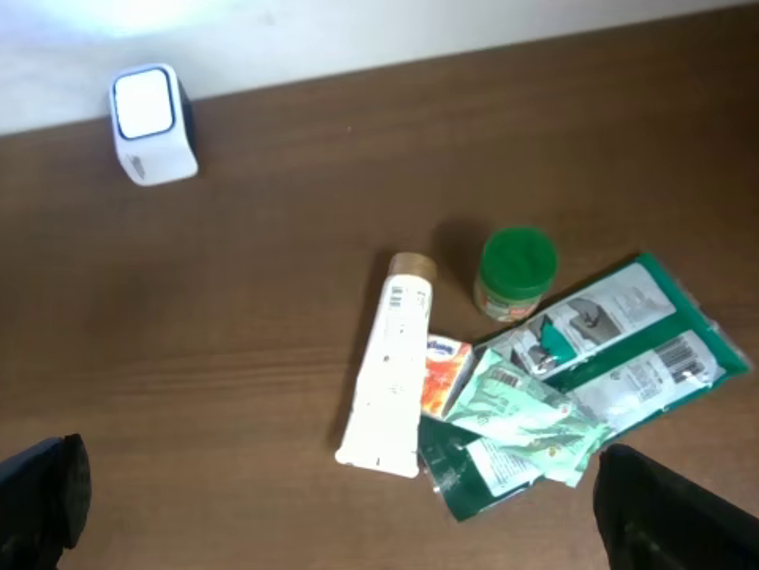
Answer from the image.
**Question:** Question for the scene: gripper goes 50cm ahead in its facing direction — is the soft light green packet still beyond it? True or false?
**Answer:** False

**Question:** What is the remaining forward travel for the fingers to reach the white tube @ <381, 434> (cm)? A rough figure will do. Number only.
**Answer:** 30

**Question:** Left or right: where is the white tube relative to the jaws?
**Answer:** right

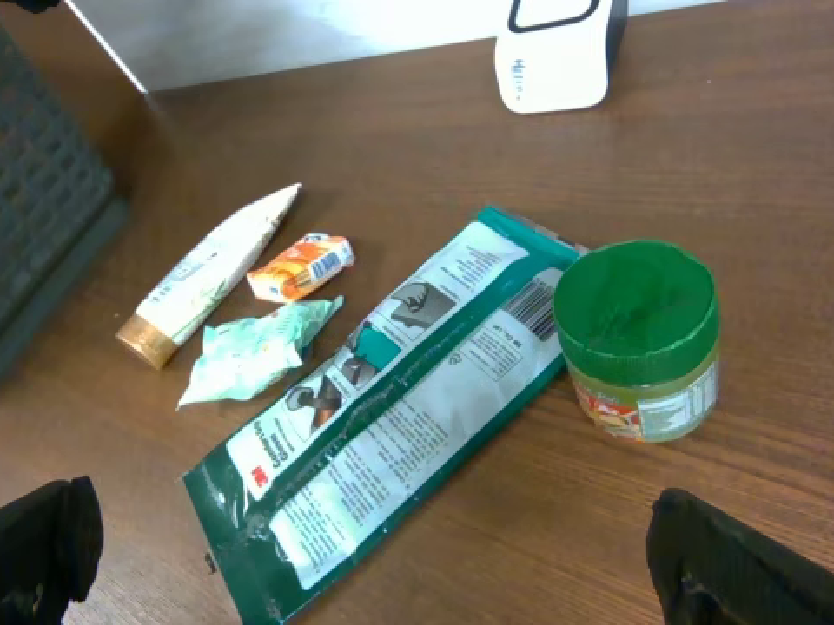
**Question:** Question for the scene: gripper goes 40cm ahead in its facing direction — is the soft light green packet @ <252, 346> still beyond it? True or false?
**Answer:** False

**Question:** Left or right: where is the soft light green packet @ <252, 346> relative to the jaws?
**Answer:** left

